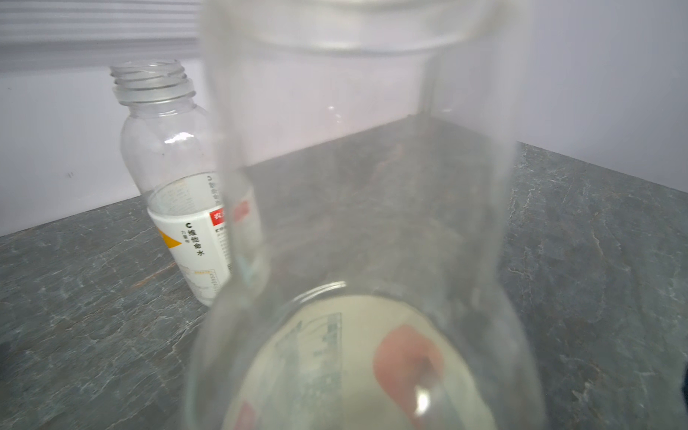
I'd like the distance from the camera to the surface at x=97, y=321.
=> I'd estimate 23.4 cm.
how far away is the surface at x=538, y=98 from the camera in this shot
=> I'd say 53.6 cm.
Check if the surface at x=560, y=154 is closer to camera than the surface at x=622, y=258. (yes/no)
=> no
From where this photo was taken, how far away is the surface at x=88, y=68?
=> Somewhere near 34.4 cm.
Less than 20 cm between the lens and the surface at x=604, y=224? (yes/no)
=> no
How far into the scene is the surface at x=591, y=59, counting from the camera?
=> 45.3 cm or so.
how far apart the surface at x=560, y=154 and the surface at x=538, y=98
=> 13.4 cm or so.
